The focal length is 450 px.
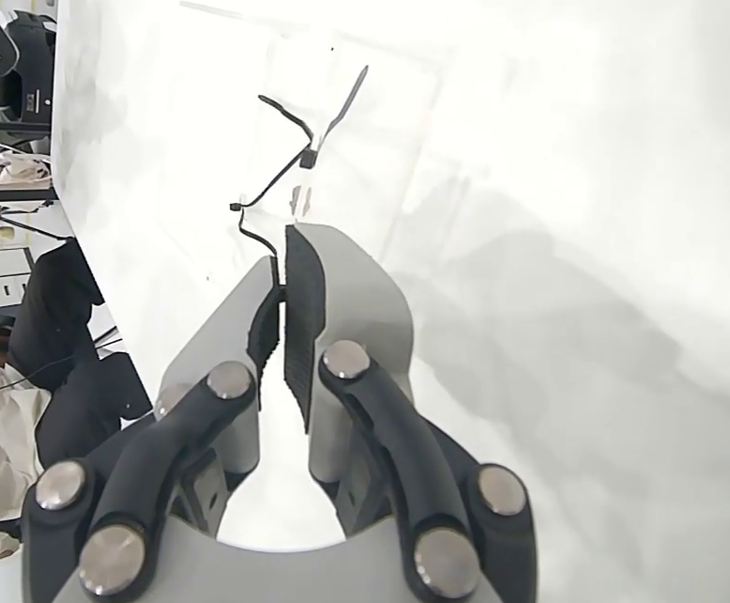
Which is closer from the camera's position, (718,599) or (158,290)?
(718,599)

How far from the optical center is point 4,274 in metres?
2.074

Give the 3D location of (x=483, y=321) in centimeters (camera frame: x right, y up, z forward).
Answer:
(3.4, -0.5, 14.4)

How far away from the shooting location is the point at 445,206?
0.143 meters

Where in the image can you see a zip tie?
(265, 241)

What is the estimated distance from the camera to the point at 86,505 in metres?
0.063

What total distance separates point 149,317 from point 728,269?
0.325 meters

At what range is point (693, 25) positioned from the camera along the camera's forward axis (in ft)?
0.303

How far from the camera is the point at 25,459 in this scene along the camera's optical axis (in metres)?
0.926

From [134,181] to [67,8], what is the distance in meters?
0.214

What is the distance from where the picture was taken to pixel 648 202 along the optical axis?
0.355 feet

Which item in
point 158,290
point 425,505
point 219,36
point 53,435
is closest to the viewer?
point 425,505

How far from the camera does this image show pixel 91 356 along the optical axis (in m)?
0.918

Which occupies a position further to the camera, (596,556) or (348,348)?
(596,556)

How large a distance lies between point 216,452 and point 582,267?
97mm

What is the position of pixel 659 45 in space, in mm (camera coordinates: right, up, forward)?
(65, 55, 97)

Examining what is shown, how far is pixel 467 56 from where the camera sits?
125 millimetres

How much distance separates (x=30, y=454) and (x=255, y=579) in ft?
3.751
